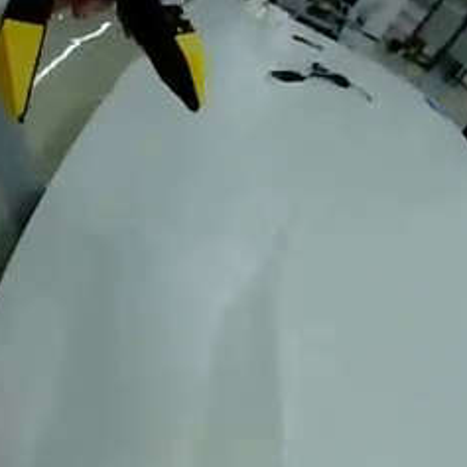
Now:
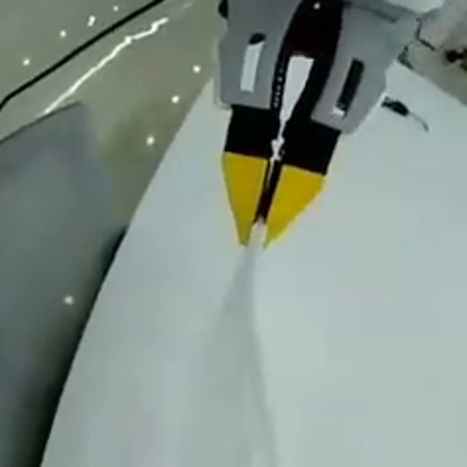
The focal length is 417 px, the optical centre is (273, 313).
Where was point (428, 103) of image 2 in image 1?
[369, 77]
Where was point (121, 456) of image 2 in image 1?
[34, 434]
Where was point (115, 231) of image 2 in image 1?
[31, 193]
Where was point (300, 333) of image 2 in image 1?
[239, 291]
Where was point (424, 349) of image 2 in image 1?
[381, 307]
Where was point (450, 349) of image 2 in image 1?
[410, 308]
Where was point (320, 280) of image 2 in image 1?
[259, 237]
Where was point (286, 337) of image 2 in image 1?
[224, 296]
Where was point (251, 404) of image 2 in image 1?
[185, 369]
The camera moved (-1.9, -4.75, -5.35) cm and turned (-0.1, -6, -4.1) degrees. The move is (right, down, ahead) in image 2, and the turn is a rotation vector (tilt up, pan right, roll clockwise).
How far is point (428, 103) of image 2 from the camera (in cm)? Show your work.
In image 1: (369, 77)
Lens distortion: too large to triangulate
Depth by eye ≈ 130.5 cm
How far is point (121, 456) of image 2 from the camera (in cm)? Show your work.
In image 1: (34, 434)
Lens distortion: too large to triangulate
Depth by eye ≈ 32.6 cm
